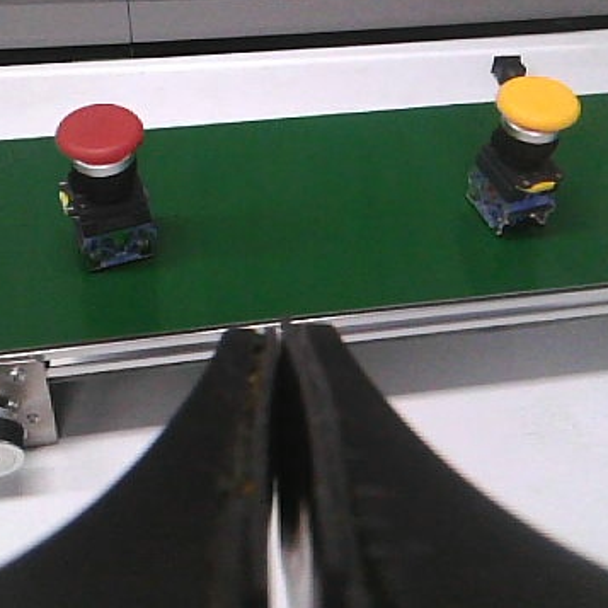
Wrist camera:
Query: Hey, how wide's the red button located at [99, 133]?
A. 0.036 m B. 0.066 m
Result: A
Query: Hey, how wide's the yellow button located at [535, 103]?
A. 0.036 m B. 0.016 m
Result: A
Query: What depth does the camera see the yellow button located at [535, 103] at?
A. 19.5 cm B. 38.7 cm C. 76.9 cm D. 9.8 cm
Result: B
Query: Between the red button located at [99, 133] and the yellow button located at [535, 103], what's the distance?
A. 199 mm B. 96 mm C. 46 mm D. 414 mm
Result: A
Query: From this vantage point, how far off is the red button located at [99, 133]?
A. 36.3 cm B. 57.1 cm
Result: A
